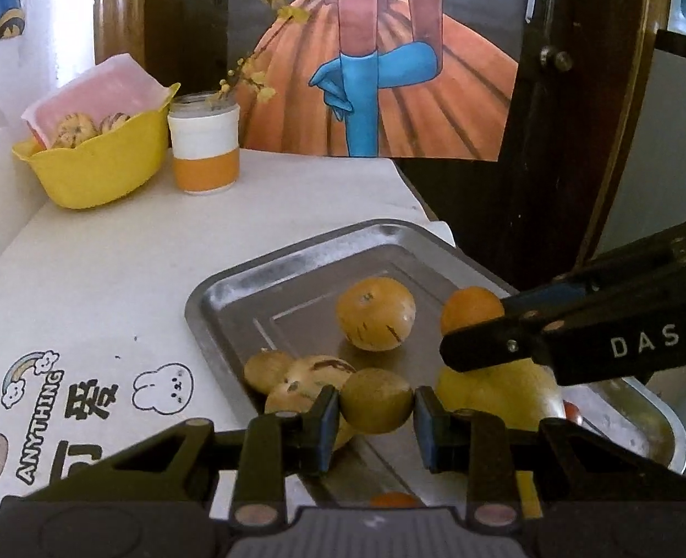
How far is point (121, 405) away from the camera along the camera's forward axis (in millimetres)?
210

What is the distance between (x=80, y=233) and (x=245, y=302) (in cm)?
23.9

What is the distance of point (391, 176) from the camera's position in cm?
51.6

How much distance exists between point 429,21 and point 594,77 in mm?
366

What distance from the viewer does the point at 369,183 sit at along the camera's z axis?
1.605ft

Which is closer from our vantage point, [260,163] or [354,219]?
[354,219]

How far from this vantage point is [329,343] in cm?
26.0

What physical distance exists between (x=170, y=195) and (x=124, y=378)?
10.95 inches

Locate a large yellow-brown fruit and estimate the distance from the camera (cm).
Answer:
(374, 312), 23.3 cm

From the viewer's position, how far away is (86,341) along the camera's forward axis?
25.0 cm

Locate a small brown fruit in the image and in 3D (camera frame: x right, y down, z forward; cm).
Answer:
(377, 401), at (1.3, 4.6, 14.8)

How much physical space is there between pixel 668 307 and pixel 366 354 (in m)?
0.19

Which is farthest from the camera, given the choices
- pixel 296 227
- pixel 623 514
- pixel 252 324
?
pixel 296 227

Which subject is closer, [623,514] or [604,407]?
[623,514]

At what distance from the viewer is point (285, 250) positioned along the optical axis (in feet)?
1.05

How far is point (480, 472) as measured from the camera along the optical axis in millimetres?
72

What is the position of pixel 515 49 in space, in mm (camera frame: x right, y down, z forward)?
(360, -502, 723)

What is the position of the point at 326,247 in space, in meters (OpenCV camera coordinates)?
(-0.014, -0.026, 0.334)

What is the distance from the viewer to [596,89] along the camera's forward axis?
66.7 cm
